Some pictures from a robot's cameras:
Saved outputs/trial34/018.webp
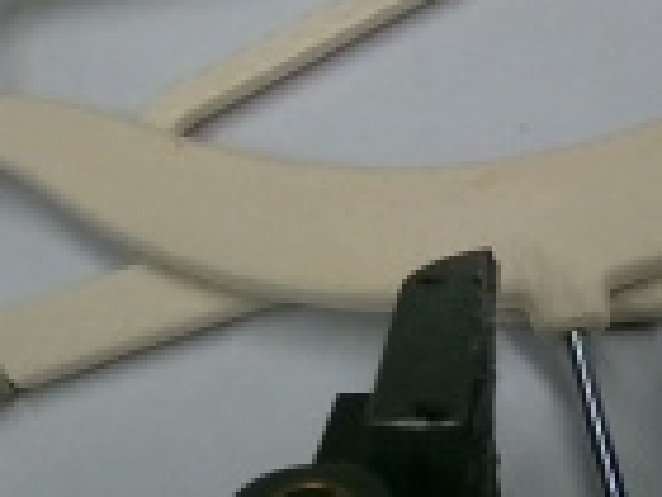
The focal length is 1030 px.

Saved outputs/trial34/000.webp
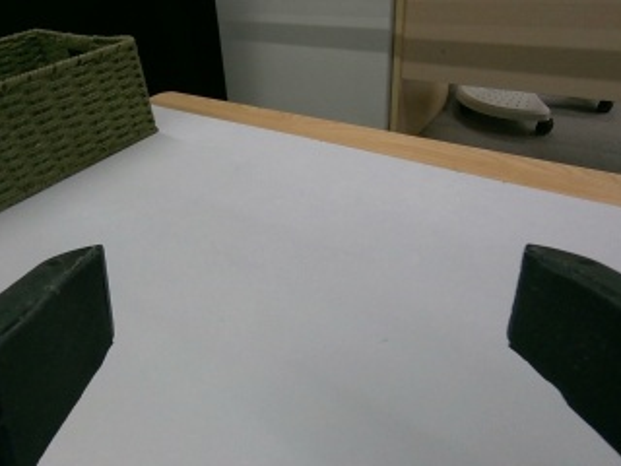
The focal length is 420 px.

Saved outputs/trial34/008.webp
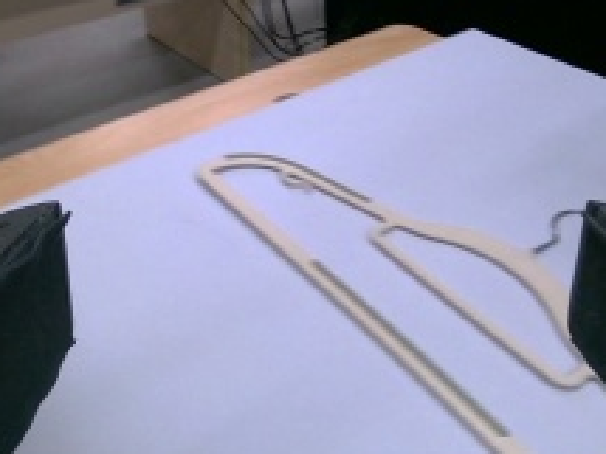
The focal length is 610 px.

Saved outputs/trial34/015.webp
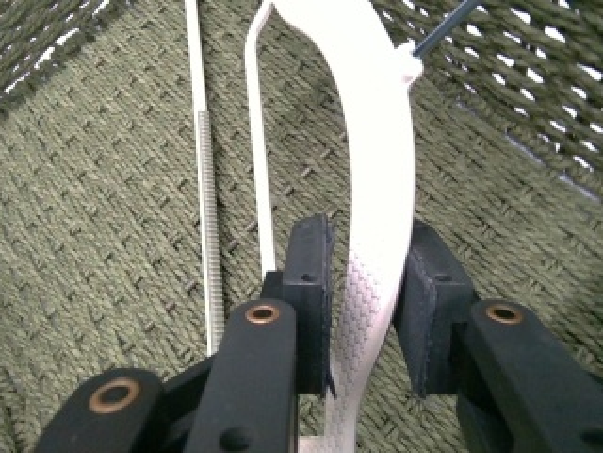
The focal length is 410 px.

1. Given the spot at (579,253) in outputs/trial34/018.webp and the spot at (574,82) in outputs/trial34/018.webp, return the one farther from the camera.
spot at (574,82) in outputs/trial34/018.webp
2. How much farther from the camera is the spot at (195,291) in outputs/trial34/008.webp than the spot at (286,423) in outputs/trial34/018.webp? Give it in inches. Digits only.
10.0
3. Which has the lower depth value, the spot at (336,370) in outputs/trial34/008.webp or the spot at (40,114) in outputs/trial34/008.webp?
spot at (336,370) in outputs/trial34/008.webp
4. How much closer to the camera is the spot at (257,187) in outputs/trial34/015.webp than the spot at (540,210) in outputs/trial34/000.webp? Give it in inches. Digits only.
6.5
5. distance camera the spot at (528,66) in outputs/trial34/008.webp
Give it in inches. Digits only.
24.9
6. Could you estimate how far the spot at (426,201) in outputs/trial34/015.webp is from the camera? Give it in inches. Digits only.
6.9
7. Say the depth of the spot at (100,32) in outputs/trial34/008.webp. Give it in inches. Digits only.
85.7
